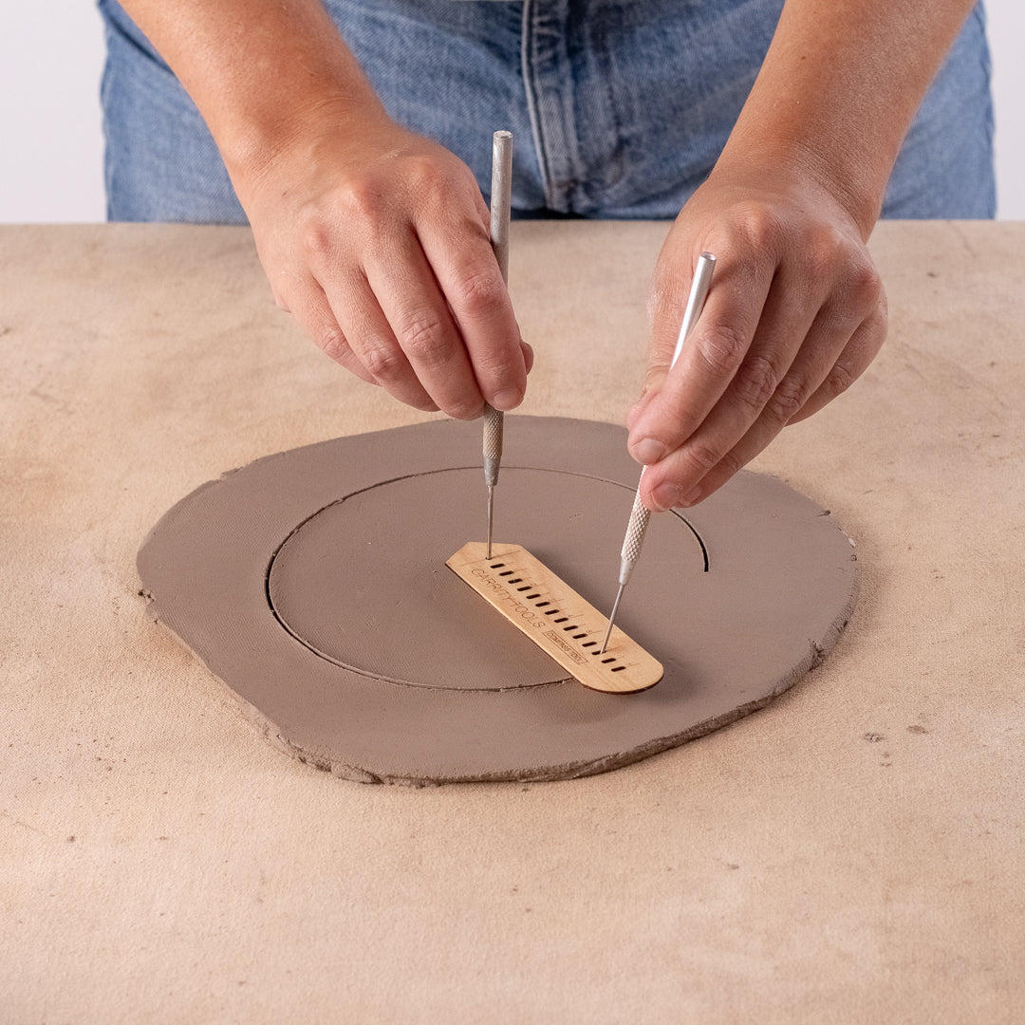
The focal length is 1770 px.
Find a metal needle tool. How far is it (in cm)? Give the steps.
Pixel: (502, 264)
Edge pixels: (490, 555), (505, 131)
Size in the image = sqrt((505 - 490)^2 + (555 - 131)^2) = 424 px
True size ≈ 14.7 cm
Distance = focal length * true size / size in the image = 1770 * 14.7 / 424 = 61.4 cm
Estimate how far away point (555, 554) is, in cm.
70.0
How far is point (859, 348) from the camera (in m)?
0.641
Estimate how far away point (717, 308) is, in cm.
58.6
